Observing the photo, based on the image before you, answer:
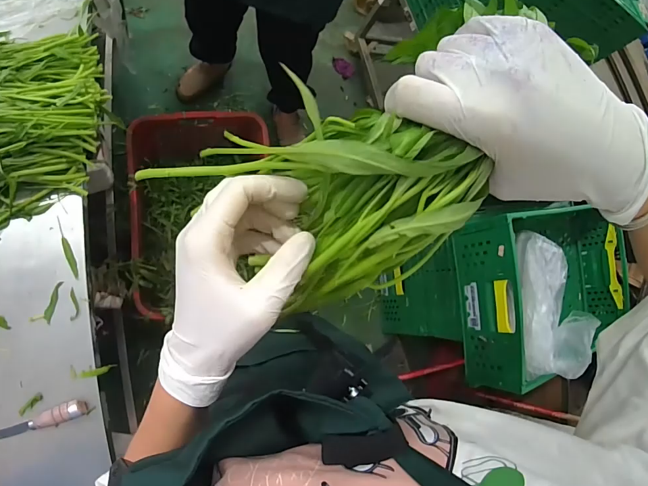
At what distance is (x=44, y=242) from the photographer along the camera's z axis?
475mm

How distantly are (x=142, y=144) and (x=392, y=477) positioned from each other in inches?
43.52

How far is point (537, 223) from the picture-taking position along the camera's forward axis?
45.41 inches

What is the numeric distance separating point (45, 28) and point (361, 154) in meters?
0.679

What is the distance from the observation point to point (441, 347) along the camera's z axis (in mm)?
1436

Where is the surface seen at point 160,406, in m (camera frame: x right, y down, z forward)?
(-0.112, 0.117, 0.253)

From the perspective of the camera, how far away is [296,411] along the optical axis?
0.278 m

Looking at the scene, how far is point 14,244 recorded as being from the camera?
0.460 meters

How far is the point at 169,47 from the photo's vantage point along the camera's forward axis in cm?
137.4

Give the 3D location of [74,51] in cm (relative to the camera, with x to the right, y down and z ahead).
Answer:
(-36.1, -30.2, 47.9)

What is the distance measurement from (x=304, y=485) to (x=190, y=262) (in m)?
0.156

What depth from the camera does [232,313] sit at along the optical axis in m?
0.211

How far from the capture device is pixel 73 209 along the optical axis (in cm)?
49.6

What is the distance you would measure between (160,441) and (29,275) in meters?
0.377

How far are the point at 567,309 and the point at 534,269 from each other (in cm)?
52.0

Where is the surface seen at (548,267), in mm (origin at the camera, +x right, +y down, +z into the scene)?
(569, 55, 894)

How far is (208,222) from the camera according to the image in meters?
0.216
